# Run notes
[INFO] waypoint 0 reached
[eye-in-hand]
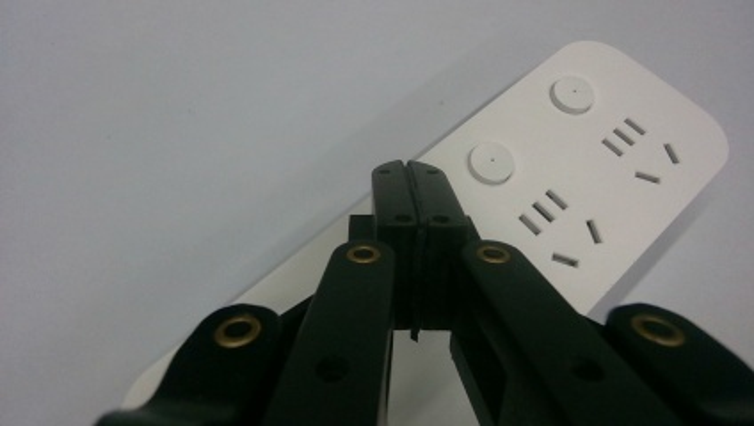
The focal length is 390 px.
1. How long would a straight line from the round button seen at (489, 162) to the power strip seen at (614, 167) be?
4.2 cm
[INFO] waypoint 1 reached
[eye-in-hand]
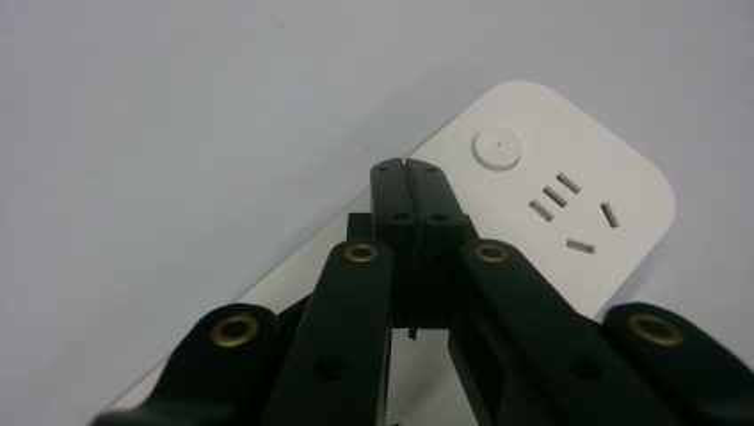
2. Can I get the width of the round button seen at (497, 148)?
1.5 cm
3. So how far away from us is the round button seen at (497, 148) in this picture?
11.8 cm
